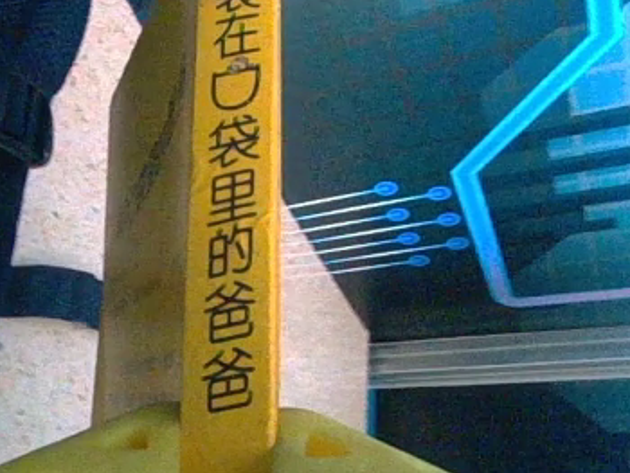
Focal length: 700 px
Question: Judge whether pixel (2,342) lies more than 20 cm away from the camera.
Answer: Yes

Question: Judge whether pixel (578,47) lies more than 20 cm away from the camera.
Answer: Yes

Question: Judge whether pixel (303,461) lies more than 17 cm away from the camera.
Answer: No

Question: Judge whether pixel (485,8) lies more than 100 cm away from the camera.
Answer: No

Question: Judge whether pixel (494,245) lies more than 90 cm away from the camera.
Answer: No

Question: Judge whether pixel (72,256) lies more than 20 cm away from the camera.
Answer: Yes

